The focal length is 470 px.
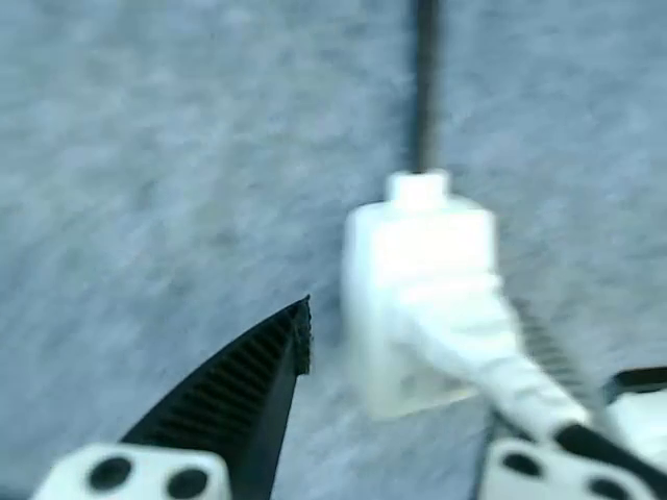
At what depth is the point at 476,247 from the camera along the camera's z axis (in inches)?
4.79

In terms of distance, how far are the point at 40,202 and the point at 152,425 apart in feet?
0.215

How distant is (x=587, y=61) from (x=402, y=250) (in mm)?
59

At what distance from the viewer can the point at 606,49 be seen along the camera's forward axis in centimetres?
10.6

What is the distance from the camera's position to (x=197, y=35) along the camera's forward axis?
100mm

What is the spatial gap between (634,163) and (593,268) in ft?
0.100

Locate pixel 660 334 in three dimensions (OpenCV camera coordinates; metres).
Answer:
(0.101, 0.025, 0.145)

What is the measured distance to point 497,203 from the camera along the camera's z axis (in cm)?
12.2

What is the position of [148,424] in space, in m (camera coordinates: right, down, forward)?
(-0.033, 0.031, 0.086)

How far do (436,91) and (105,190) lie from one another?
0.082 metres

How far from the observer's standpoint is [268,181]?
0.116 meters

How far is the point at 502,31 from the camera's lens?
10.3 centimetres

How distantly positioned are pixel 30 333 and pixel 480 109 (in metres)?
0.135

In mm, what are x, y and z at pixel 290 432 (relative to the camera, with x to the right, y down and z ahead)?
(-13, 60, 158)

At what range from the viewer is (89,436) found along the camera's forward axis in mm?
155

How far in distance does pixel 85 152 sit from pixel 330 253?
0.064m

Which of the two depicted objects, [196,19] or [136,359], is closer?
[196,19]

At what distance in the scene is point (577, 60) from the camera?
0.107 metres

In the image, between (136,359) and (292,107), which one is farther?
(136,359)

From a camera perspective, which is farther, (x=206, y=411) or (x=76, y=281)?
(x=76, y=281)

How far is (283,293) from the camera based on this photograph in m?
0.131
